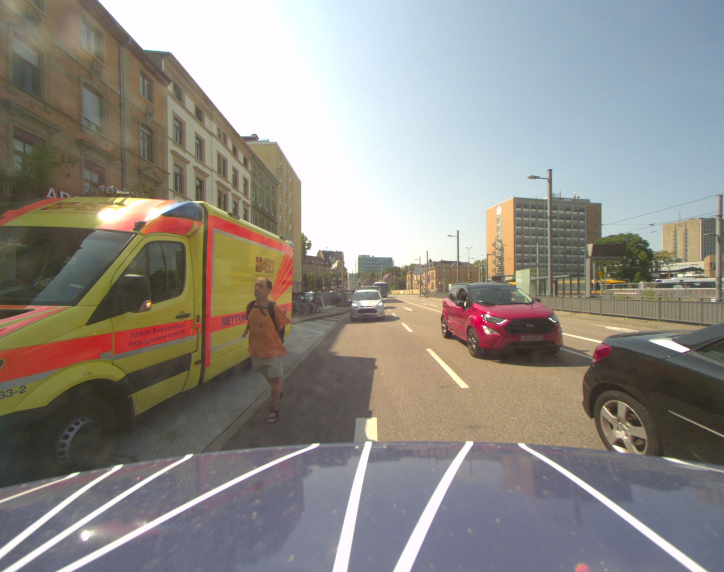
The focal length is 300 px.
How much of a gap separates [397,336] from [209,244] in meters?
7.33

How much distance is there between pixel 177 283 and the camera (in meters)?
3.56

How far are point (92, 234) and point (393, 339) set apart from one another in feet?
25.6

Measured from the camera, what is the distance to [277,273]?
6.44 m

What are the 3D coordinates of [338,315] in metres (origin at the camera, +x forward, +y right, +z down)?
(19.02, -1.42, 1.91)

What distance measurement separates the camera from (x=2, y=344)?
6.77ft

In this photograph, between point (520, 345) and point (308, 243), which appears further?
point (308, 243)

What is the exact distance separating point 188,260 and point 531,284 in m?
45.3

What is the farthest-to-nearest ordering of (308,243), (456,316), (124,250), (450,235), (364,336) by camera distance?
1. (308,243)
2. (450,235)
3. (364,336)
4. (456,316)
5. (124,250)

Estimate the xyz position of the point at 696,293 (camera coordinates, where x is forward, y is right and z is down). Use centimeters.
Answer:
(3083, 3576, 76)

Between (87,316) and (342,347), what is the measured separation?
21.4ft

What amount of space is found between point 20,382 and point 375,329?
10.5 m

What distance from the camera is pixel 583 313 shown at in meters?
15.1

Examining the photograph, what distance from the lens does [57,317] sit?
7.76 ft

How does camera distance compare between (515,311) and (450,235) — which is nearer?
(515,311)

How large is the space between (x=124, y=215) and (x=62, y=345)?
1740 mm

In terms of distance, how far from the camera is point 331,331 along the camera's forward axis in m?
11.9

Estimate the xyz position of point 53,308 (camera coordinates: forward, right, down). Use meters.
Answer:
(2.43, -2.44, 0.18)

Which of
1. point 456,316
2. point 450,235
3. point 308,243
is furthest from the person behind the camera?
point 308,243

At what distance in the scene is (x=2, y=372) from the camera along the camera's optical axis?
1960 millimetres

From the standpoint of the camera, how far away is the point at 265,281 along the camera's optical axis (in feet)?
19.0

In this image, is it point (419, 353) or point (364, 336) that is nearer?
point (419, 353)

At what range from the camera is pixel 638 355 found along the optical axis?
2.52m
